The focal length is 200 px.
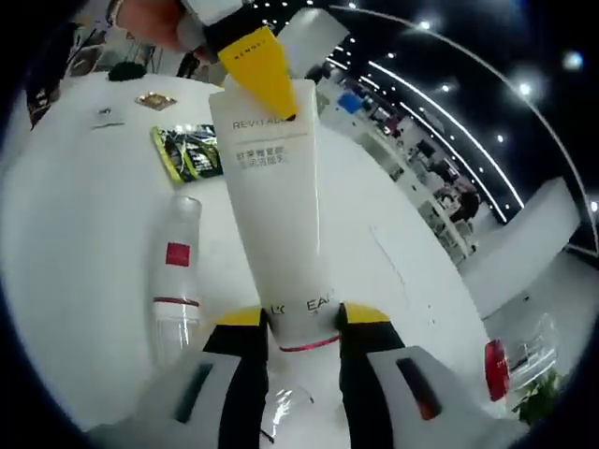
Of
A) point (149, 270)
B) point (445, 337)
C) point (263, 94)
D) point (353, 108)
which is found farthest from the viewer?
point (353, 108)

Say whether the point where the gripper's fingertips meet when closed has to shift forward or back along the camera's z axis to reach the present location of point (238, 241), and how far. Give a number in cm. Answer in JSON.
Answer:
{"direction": "forward", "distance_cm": 4.5}

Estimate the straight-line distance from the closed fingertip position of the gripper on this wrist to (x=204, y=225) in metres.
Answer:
0.116

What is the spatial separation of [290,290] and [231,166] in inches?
2.45

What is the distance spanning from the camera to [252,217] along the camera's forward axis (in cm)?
8.2

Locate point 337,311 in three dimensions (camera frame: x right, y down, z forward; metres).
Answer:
(0.019, 0.051, 0.103)

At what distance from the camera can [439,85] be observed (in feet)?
8.469

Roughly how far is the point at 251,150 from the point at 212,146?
199mm

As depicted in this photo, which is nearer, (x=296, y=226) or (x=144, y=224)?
(x=296, y=226)

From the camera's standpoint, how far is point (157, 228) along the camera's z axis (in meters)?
0.129

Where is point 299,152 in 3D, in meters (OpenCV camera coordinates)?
(-0.002, -0.029, 0.080)

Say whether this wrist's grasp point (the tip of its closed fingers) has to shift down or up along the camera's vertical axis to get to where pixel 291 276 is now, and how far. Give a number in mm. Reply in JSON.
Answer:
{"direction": "up", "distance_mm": 30}

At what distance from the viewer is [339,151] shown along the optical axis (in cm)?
59.5

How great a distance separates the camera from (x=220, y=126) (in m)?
0.074

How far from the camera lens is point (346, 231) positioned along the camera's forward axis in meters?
0.295

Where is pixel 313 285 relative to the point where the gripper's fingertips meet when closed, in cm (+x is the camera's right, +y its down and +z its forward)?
(-0.6, -2.3, -3.5)

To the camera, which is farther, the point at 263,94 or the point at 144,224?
the point at 144,224

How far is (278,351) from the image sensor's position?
0.412ft

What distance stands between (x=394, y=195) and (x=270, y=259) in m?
0.690

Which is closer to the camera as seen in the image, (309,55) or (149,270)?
(149,270)

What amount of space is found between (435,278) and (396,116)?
5.394 meters

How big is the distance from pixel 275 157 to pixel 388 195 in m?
0.610

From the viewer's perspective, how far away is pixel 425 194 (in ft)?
6.151

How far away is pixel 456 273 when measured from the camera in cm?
62.2

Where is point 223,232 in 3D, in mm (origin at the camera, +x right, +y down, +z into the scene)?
(-72, 11, 169)

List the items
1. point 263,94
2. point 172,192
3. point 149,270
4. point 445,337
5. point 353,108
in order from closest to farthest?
point 263,94 → point 149,270 → point 172,192 → point 445,337 → point 353,108

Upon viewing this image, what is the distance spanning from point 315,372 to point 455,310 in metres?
0.500
